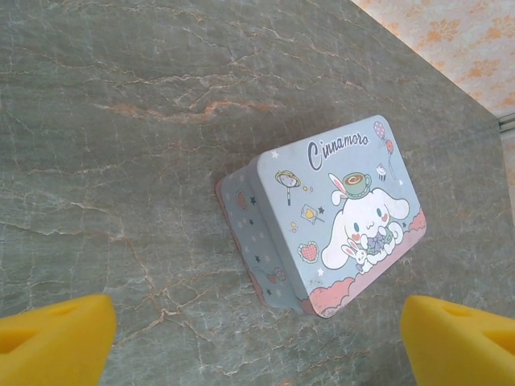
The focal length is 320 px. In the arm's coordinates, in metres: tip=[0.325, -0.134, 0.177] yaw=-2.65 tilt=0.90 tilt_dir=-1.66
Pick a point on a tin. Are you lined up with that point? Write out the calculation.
Tin: at (339, 217)
Where the gripper would land if it went straight down: (129, 293)
Offset right in the picture ≈ 0.138 m
Offset up in the picture ≈ 0.056 m
Picture right, in the arm's axes = (cos(yaw), sin(yaw)) = (cos(-2.65), sin(-2.65)) = (-0.882, -0.472)
Picture up, in the arm's axes = (-sin(yaw), cos(yaw)) = (0.472, -0.882)
Move = offset right × picture right + offset up × picture up = 0.138 × (-0.882, -0.472) + 0.056 × (0.472, -0.882) = (-0.095, -0.115) m
Goal = tip + move = (0.325, -0.134) + (-0.095, -0.115) = (0.230, -0.249) m
Distance to move = √((-0.095)² + (-0.115)²) = 0.149 m
Lined up (within 0.02 m)? 0.149 ≥ 0.02, so no
